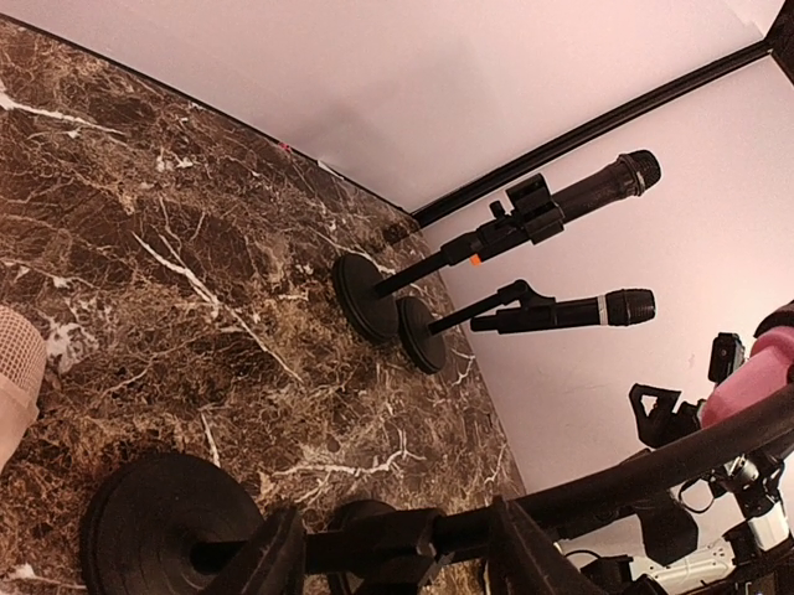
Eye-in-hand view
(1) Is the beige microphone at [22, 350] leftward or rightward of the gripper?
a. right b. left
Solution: b. left
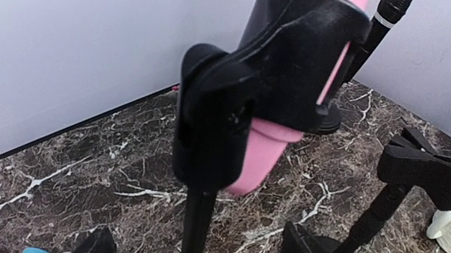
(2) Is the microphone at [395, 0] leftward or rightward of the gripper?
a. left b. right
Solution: b. right
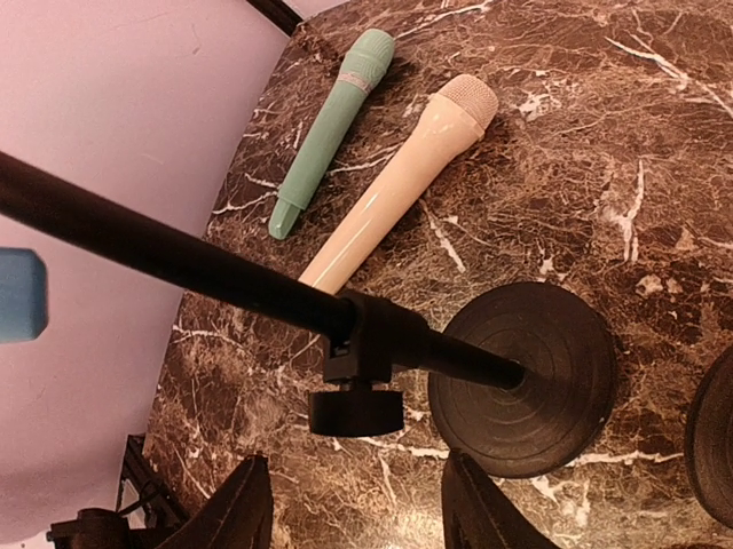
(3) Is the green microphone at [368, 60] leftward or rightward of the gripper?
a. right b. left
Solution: a. right
